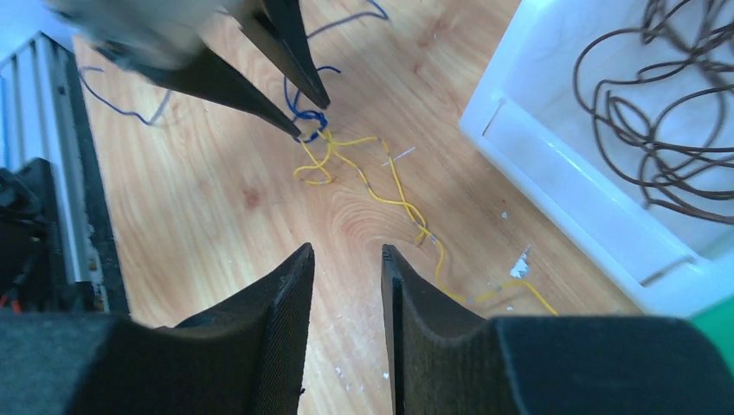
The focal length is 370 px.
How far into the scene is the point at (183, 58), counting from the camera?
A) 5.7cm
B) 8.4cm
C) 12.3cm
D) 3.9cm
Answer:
C
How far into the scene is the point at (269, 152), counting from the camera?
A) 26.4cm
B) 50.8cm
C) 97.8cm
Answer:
A
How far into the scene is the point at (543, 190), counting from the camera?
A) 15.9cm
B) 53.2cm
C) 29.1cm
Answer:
A
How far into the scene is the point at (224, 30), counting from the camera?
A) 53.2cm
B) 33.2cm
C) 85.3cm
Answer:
B
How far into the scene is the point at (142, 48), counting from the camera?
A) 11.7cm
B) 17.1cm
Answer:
A
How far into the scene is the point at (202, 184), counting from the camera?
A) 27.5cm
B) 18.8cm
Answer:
A
